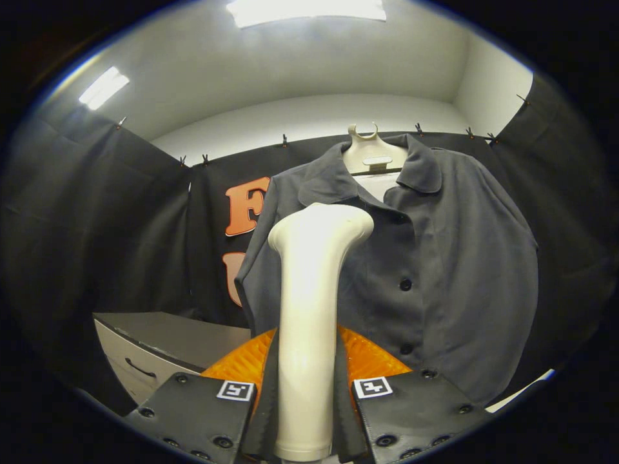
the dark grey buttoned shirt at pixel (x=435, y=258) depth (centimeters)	23.7
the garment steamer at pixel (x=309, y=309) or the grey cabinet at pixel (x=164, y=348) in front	garment steamer
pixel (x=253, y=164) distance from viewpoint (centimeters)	116.7
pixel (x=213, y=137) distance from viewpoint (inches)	79.2
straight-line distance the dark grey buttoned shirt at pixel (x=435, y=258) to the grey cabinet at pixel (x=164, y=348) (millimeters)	515
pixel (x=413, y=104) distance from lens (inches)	72.3
